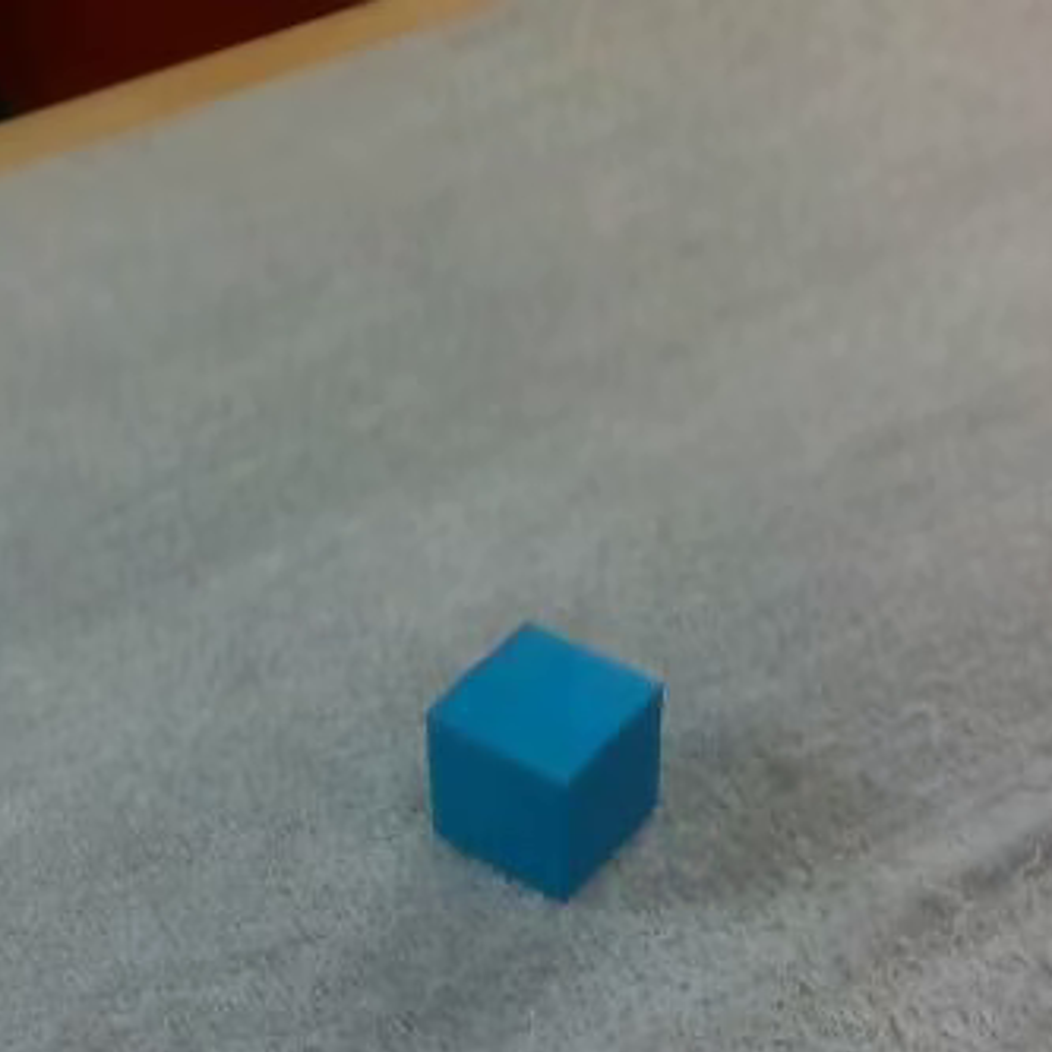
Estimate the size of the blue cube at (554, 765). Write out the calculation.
Real size ≈ 5.4 cm
Opposite edges: (429, 708), (651, 809)
Size in the image = √((651 − 429)² + (809 − 708)²) = 244 px
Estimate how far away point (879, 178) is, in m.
0.575
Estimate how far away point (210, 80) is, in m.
0.641
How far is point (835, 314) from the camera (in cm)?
53.1
